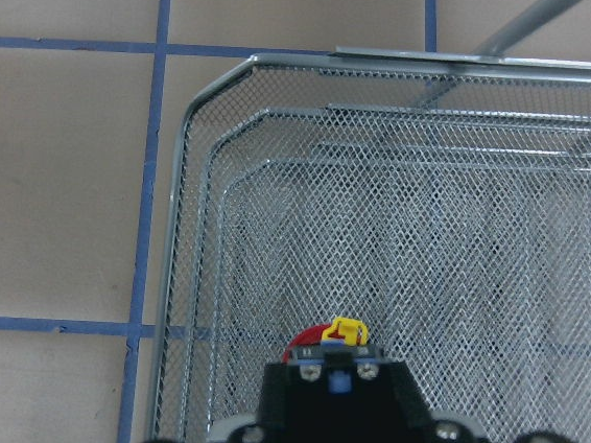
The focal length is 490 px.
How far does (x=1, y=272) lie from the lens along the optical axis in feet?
1.282

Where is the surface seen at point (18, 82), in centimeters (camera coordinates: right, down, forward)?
(-23.9, -12.0, 41.8)

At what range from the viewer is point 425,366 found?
1.200 feet

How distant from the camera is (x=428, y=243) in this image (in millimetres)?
382

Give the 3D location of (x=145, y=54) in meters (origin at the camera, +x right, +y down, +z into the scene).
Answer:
(-0.130, -0.145, 0.423)

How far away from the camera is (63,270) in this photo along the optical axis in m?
0.391

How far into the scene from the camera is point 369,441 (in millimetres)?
139

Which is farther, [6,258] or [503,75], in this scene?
[6,258]

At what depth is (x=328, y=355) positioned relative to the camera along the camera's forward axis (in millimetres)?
157

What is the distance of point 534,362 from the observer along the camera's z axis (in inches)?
14.48

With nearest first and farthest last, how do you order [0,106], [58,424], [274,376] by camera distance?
[274,376], [58,424], [0,106]

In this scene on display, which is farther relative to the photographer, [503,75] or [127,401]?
[127,401]

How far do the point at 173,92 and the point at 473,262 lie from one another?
11.23 inches

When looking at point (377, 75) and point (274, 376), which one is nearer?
point (274, 376)

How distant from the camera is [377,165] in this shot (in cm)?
39.4

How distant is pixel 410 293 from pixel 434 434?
267 millimetres

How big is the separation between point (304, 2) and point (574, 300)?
0.336 m

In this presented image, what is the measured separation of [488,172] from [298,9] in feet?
0.713

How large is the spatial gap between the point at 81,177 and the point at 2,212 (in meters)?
0.070

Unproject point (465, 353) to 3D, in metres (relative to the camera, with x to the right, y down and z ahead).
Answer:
(0.129, 0.100, 0.368)

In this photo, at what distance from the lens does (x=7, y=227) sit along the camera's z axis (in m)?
0.397

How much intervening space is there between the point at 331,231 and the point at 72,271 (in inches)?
8.26

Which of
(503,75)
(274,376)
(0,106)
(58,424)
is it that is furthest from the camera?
(0,106)
